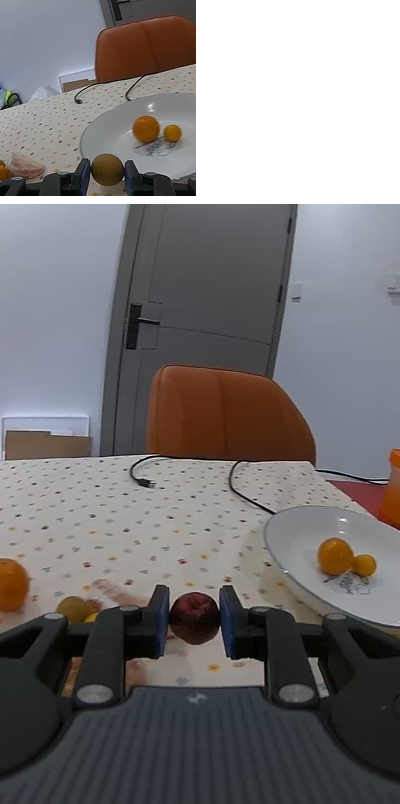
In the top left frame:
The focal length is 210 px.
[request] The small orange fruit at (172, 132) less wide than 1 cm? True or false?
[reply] false
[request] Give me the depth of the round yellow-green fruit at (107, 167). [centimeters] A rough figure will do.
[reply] Roughly 13 cm from the viewpoint.
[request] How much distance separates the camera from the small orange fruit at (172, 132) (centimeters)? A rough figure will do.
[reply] Roughly 28 cm.
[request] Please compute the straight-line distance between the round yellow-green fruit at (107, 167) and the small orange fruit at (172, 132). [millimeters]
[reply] Approximately 170 mm.
